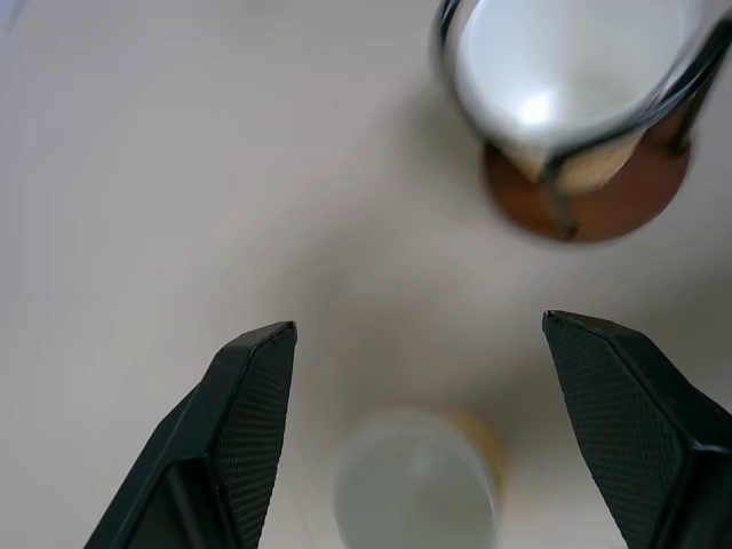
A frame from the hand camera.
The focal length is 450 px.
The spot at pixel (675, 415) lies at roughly 6.2 cm from the camera.
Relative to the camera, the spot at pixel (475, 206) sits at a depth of 25.8 cm.
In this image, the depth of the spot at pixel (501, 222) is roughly 25.2 cm.
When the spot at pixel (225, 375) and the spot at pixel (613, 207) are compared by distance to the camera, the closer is the spot at pixel (225, 375).
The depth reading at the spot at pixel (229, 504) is 6.4 cm.
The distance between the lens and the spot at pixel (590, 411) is 8.4 cm.
